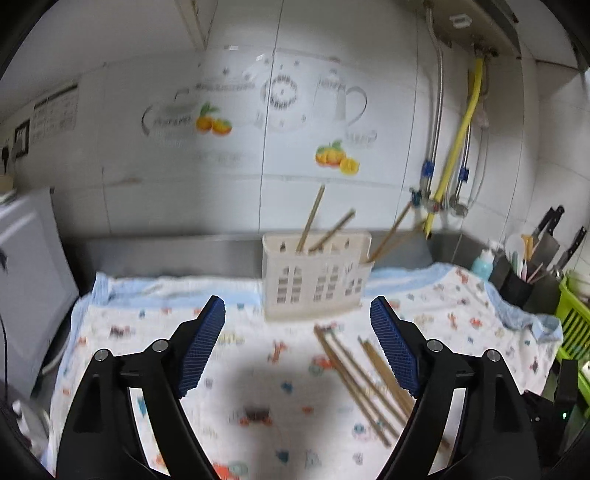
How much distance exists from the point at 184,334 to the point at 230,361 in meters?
0.261

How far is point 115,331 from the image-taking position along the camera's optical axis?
275mm

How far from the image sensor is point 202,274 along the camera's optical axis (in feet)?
1.388

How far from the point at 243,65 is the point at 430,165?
1.473ft

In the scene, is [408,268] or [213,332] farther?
[408,268]

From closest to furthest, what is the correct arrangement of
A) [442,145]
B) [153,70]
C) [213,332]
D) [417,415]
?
[417,415] < [213,332] < [153,70] < [442,145]

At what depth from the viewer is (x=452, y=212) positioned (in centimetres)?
52.4

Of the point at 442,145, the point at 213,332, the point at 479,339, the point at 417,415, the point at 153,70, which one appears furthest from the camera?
the point at 442,145

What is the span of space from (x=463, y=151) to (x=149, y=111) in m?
0.731

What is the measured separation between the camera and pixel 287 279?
33.9cm

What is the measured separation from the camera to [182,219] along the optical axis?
39.4 cm

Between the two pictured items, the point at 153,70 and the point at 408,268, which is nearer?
the point at 153,70

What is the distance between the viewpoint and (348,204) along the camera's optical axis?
475 millimetres

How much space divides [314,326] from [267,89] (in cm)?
42.4

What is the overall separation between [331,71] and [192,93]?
25.7cm

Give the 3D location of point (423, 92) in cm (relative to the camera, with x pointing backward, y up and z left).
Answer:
(-39.5, 34.9, -29.8)

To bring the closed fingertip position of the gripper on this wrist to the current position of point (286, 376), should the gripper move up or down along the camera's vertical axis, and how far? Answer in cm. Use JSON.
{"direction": "down", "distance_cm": 16.0}

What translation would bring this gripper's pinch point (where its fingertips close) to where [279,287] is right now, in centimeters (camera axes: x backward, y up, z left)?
(-21.4, -4.0, 2.7)

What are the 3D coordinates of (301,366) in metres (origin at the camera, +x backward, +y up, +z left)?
(-0.299, -0.188, -0.006)

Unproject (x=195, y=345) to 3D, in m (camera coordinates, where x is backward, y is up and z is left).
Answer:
(-0.075, -0.041, 0.040)

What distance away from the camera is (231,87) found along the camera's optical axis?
0.315 metres

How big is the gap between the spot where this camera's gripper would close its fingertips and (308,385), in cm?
21.9

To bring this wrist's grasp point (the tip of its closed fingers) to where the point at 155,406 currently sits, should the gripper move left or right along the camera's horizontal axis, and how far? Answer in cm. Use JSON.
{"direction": "left", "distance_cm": 4.1}

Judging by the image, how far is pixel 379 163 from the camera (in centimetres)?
45.1

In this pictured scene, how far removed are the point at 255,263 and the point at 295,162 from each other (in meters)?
0.210

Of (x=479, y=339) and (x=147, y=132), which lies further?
(x=479, y=339)

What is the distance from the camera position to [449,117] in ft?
1.440
